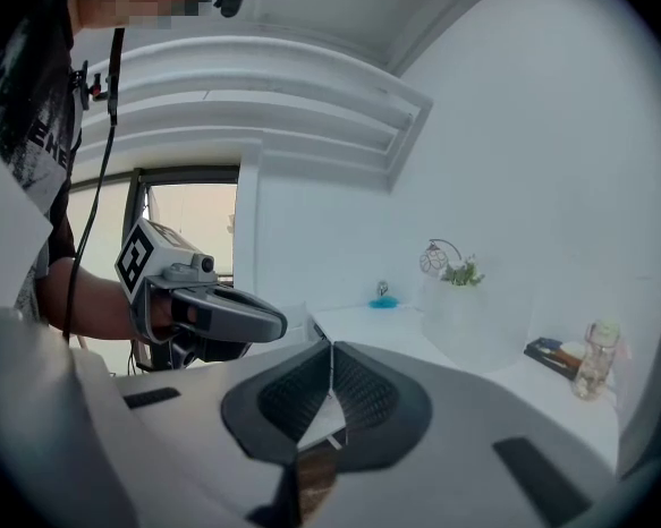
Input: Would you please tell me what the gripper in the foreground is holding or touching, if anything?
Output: Nothing that can be clearly seen
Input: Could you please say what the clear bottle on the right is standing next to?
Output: A dark tray-like object
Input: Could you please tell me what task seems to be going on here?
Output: A person seems to be operating hand-held grippers at a white table, though the exact task isn't clear.
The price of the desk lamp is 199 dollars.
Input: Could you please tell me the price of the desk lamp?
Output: The desk lamp's price is 199 dollars.
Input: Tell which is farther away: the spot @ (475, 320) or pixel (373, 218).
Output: pixel (373, 218)
